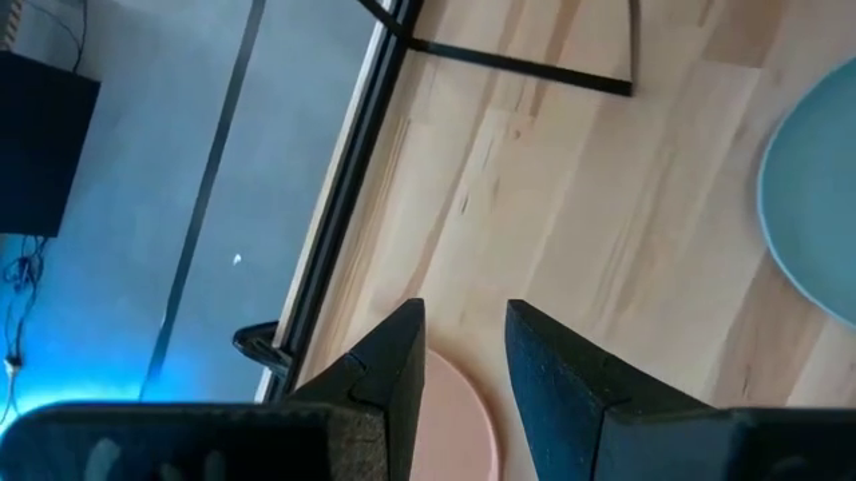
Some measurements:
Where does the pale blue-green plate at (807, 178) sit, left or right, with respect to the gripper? right
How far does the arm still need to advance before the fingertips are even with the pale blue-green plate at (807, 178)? 0.174 m
